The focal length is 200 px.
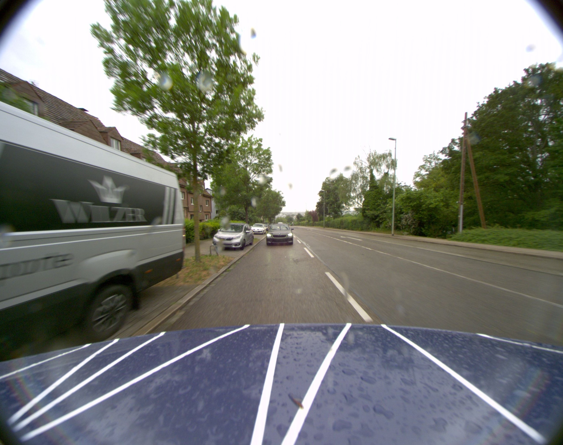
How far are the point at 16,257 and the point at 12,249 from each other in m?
0.09

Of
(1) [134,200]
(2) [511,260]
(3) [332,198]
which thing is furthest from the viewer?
(3) [332,198]

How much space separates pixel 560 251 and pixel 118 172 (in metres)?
16.9

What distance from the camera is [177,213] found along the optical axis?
4.33 m

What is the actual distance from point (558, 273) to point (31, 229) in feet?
39.5

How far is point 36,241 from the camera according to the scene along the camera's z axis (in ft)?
6.14

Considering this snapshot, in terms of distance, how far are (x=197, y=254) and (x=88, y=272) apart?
4.45 meters

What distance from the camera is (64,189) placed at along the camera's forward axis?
212 cm

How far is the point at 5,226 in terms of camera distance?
64.6 inches

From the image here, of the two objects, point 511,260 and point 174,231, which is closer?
point 174,231

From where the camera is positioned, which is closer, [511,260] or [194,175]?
[194,175]

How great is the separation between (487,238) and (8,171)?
19.4 metres

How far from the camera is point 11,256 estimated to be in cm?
167

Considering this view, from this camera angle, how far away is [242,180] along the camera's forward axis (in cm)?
1734

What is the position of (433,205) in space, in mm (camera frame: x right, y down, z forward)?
(13484, -1747, 17640)

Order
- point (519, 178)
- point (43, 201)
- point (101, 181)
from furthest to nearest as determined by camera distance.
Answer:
point (519, 178) → point (101, 181) → point (43, 201)

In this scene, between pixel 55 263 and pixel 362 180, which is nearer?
pixel 55 263

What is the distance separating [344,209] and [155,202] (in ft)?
168

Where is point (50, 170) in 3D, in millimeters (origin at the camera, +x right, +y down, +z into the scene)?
(-2385, -552, 2028)

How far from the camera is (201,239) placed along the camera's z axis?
15667 mm

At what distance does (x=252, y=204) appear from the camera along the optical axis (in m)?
15.4

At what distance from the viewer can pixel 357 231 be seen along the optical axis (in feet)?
106

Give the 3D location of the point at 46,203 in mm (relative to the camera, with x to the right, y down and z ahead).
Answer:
(-2305, -203, 1928)
